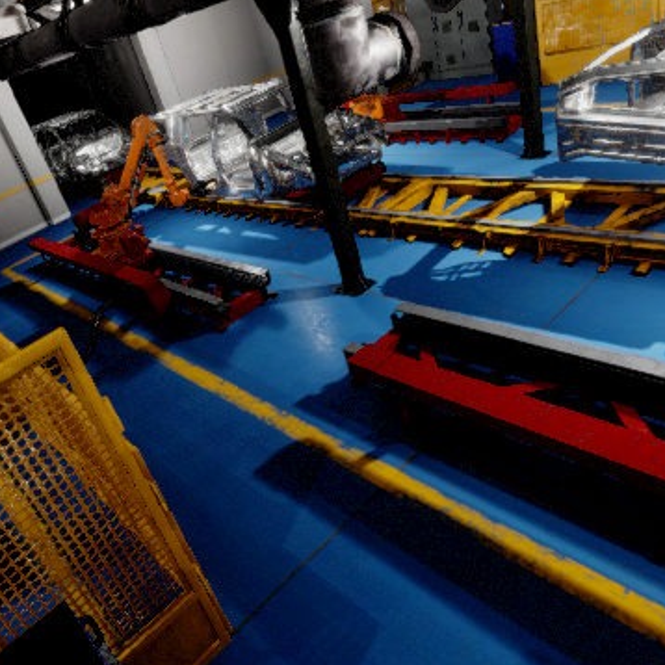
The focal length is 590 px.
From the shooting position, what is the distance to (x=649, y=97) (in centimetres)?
648

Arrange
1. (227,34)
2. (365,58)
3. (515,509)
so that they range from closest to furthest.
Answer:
(515,509), (365,58), (227,34)

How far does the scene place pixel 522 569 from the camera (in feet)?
11.9

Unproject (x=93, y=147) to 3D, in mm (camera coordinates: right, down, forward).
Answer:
(-6163, -4751, 14395)

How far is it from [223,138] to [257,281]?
201 inches

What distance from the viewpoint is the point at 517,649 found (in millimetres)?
3255

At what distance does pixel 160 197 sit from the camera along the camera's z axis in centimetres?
1221

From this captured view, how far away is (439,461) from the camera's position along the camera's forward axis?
443 centimetres

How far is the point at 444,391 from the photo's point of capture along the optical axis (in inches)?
162

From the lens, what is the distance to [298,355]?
602cm

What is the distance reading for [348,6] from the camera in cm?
441

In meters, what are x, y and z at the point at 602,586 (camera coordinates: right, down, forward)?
(1.40, 1.35, 3.45)

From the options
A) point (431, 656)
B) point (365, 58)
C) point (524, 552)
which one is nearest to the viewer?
point (431, 656)

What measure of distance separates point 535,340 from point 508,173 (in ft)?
15.3

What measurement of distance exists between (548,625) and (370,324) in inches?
133

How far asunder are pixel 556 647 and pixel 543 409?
125 cm

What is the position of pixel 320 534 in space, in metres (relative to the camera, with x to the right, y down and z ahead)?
(-0.11, 1.36, 4.10)

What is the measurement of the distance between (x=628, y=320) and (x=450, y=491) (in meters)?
2.31

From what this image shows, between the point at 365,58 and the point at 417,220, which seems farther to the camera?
the point at 417,220

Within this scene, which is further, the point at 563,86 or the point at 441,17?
the point at 441,17

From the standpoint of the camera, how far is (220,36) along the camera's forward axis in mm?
15305

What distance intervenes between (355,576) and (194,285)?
5.03 meters

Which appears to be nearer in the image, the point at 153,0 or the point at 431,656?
the point at 431,656
